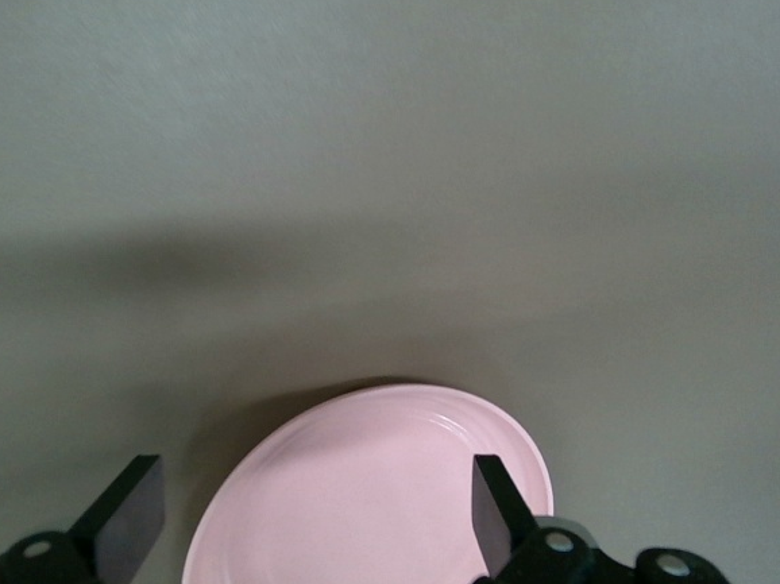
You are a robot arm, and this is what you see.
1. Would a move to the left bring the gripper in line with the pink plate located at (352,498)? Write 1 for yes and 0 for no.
0
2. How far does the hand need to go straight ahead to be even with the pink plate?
10.6 centimeters
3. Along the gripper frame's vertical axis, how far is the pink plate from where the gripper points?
6.9 centimeters down
